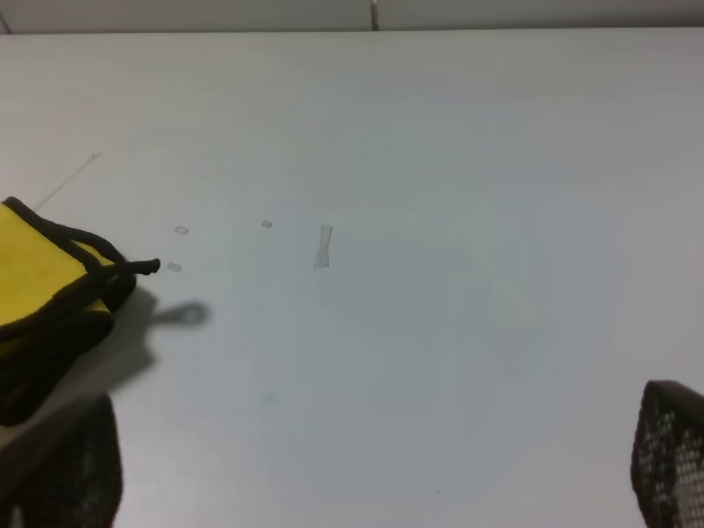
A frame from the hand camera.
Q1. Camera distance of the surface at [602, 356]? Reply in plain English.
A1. The surface at [602, 356] lies at roughly 39.8 centimeters from the camera.

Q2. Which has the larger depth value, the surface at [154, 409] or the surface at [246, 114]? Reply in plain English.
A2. Measured from the camera, the farther of the surface at [154, 409] and the surface at [246, 114] is the surface at [246, 114].

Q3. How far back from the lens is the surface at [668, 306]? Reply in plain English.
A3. Looking through the camera, the surface at [668, 306] is about 41.8 centimeters away.

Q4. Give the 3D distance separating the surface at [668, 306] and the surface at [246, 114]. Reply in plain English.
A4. The distance from the surface at [668, 306] to the surface at [246, 114] is 36.4 centimeters.

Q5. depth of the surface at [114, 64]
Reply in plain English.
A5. From where the picture was taken, the surface at [114, 64] is about 64.4 centimeters away.

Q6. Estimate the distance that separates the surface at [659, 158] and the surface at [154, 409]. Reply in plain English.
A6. In the real scene, the surface at [659, 158] and the surface at [154, 409] are separated by 39.7 centimeters, point to point.

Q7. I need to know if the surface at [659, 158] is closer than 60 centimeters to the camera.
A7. yes

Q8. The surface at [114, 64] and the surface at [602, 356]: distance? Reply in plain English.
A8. The distance separating the surface at [114, 64] and the surface at [602, 356] is roughly 51.0 centimeters.

